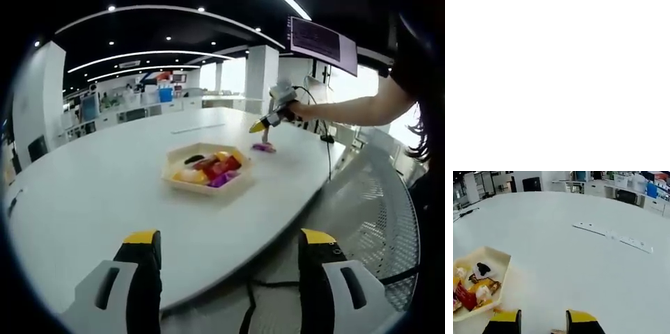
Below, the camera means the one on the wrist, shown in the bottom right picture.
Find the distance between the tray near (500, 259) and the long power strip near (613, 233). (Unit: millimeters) Around 354 mm.
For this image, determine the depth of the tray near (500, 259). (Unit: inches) About 10.2 in from the camera.
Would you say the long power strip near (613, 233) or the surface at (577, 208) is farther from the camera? That's the surface at (577, 208).
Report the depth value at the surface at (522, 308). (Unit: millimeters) That's 182 mm.
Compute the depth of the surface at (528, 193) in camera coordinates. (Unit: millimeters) The depth is 1088 mm.
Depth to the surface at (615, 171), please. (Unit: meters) It's roughly 4.806 m from the lens.
